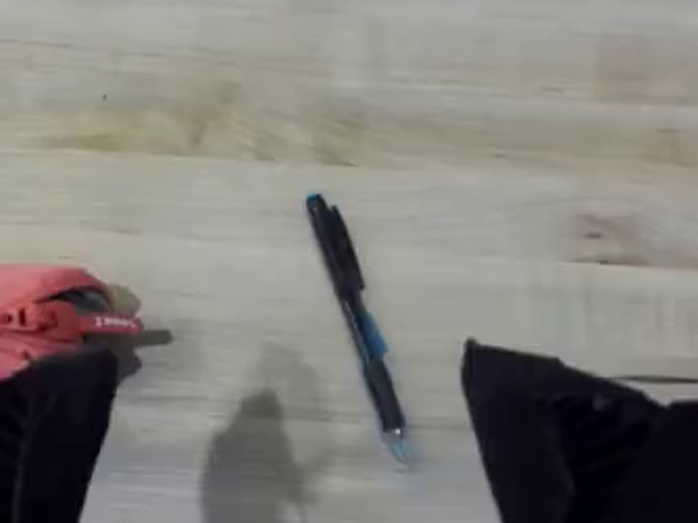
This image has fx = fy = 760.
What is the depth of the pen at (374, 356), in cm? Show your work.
True size ≈ 14.2 cm
Edge pixels: (318, 194), (409, 458)
Size in pixels = √((409 − 318)² + (458 − 194)²) = 279 px
Depth = focal length × true size / size in pixels = 760 × 14.2 / 279 = 38.7 cm
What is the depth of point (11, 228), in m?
0.410
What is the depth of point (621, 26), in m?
0.419
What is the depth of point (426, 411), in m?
0.380
